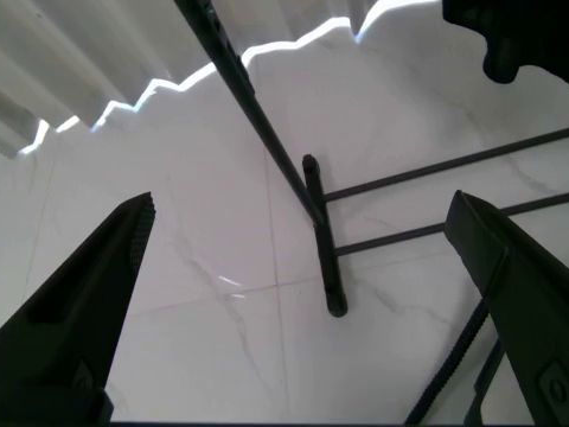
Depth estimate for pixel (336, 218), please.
90.7 centimeters
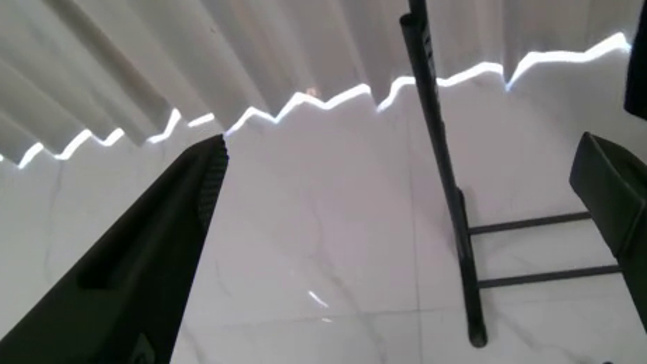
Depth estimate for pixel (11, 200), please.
171.2 centimeters
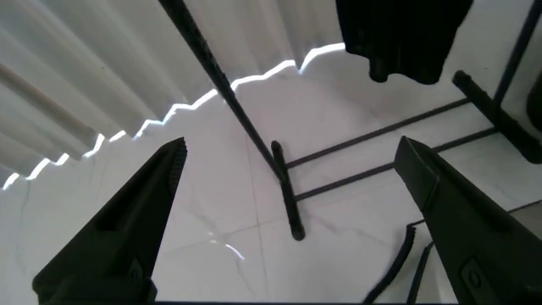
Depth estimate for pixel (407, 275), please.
71.4 centimeters
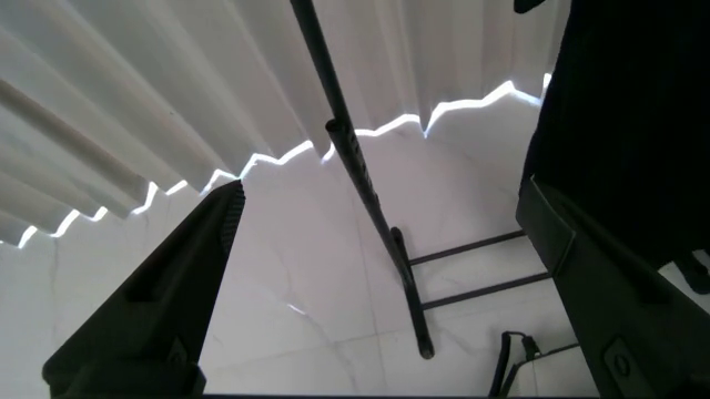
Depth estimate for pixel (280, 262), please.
121.7 centimeters
